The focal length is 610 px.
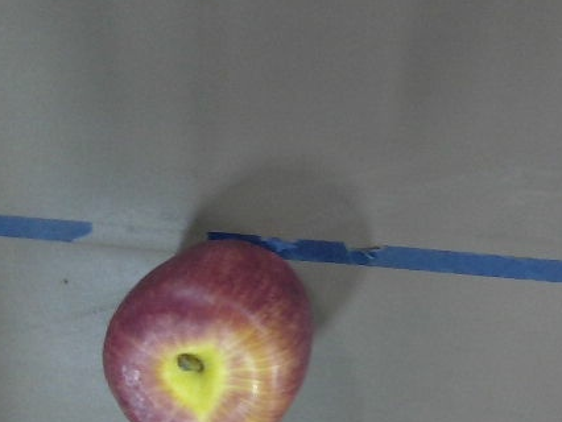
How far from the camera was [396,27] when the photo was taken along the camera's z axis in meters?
0.231

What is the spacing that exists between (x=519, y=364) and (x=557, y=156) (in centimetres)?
9.3

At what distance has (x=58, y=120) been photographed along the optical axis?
25.7 cm

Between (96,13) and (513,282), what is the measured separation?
0.653 ft

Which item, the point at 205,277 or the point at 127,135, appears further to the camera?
the point at 127,135

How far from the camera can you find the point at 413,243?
25.3 cm

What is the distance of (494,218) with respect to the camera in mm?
246

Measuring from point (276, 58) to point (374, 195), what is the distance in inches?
2.62

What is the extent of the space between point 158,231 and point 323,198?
7.3 cm

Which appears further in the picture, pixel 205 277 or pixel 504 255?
pixel 504 255

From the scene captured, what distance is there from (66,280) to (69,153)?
2.29 inches

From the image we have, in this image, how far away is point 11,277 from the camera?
0.922ft

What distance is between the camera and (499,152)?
0.238 meters

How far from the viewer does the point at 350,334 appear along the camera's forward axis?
0.268m

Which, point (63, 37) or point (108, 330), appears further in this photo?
point (63, 37)

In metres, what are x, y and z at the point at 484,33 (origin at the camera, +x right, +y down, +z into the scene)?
(0.075, -0.066, 0.227)

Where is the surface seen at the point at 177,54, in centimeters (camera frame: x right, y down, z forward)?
(-4.0, -6.1, 24.4)

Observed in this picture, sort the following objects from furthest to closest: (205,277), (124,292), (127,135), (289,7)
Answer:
(124,292), (127,135), (289,7), (205,277)

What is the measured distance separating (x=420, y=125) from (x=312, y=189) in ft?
0.164

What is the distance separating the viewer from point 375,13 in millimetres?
230

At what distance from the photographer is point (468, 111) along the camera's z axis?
0.236m

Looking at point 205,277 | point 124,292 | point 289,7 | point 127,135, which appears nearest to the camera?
point 205,277

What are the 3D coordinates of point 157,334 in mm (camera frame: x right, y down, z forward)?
(-42, 42, 211)
